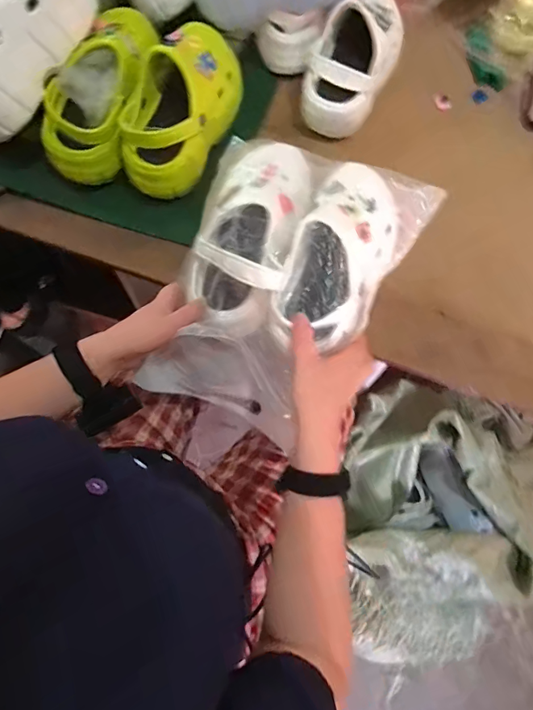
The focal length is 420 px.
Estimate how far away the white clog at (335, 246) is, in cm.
46.7
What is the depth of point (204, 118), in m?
0.535
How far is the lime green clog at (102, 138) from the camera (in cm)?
58.0
